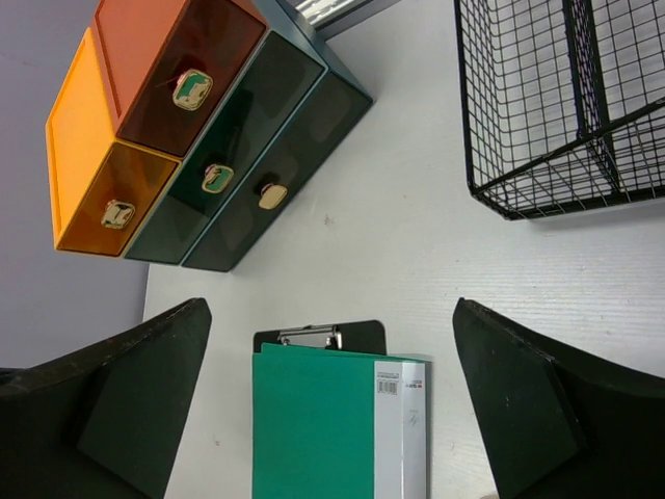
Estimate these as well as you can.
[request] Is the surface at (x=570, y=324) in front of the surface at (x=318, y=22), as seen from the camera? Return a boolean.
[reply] True
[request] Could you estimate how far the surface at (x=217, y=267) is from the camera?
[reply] 60.0 cm
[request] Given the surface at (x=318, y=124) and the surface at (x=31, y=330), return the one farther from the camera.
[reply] The surface at (x=31, y=330)
